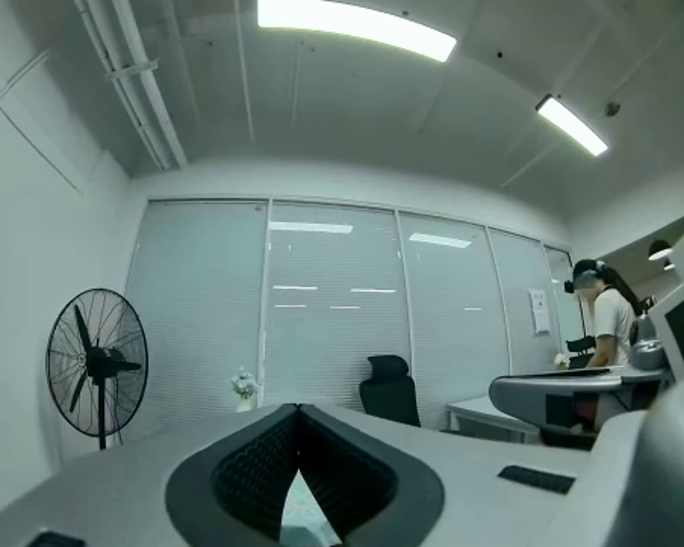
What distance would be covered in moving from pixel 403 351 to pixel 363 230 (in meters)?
1.02

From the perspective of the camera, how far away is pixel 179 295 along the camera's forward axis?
1.37 metres

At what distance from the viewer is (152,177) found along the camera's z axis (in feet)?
5.23

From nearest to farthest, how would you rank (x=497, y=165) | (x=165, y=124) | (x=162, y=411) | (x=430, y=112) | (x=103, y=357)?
(x=103, y=357), (x=162, y=411), (x=165, y=124), (x=430, y=112), (x=497, y=165)

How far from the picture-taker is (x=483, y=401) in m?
1.56

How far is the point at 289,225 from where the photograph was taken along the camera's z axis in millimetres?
1773

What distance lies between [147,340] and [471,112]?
12.885 ft

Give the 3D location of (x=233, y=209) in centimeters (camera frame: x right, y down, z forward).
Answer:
(-86.8, -54.3, 170.8)

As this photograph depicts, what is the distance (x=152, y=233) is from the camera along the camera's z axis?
4.770 feet

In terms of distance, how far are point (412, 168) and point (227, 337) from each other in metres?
2.40

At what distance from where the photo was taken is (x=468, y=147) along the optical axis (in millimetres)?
2802

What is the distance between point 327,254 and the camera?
1.77 meters

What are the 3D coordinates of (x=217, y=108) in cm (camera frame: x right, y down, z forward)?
(-127.2, -184.4, 197.1)

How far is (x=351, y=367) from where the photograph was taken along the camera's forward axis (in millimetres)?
1516

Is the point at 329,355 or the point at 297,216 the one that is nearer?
the point at 329,355

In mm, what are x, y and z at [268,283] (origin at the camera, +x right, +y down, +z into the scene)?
(-522, 67, 1570)

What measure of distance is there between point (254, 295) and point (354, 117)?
7.328 feet

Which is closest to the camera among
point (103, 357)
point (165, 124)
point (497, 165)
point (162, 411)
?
point (103, 357)

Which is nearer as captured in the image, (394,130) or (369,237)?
(369,237)

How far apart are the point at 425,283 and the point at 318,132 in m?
1.85

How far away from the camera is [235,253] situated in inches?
62.50

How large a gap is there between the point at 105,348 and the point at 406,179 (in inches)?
109.20

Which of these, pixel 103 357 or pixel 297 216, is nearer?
pixel 103 357
